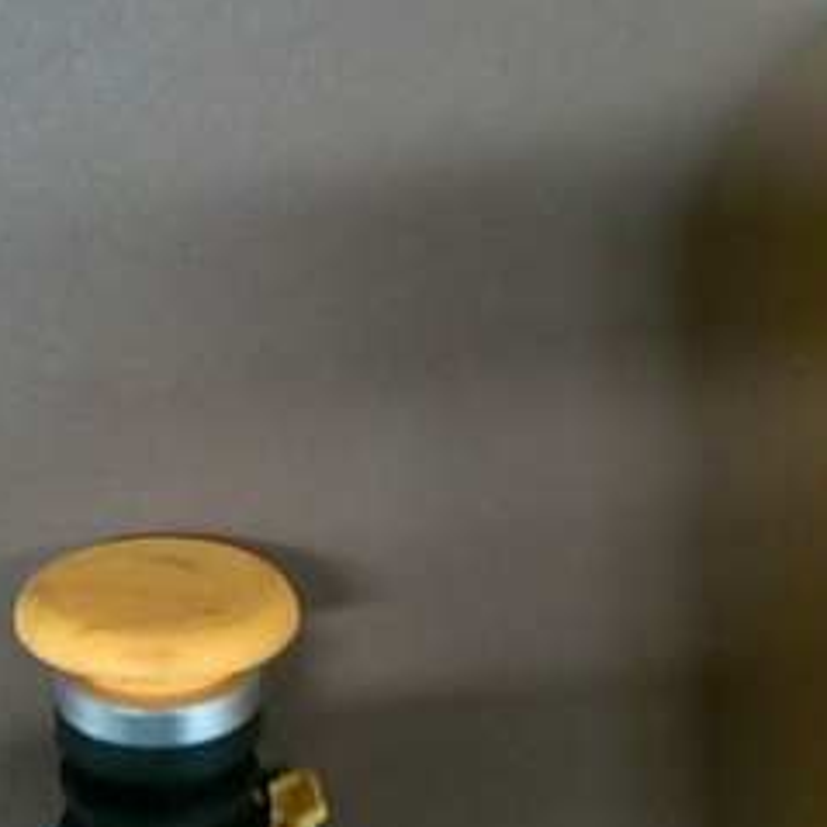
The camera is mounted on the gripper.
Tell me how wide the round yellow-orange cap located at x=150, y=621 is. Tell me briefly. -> The estimated width of the round yellow-orange cap located at x=150, y=621 is 3.8 cm.
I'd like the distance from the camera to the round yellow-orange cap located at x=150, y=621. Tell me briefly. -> In camera coordinates, the round yellow-orange cap located at x=150, y=621 has a depth of 17.7 cm.
